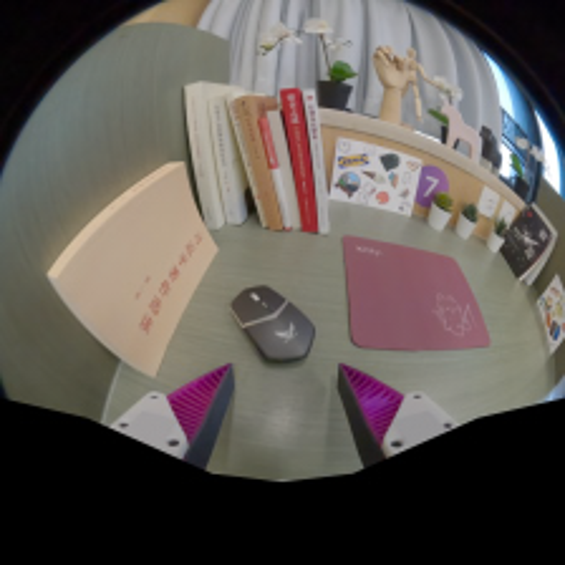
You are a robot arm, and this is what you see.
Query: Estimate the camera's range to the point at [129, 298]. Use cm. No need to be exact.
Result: Approximately 17 centimetres.
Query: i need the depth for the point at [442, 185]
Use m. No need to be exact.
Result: Approximately 0.41 metres.
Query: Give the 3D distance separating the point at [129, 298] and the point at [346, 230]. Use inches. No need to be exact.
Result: Approximately 14 inches.
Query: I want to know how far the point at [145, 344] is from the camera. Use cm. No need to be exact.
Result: Depth: 19 centimetres.
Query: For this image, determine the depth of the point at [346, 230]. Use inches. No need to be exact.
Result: It's roughly 15 inches from the lens.
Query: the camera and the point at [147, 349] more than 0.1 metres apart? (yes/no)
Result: yes
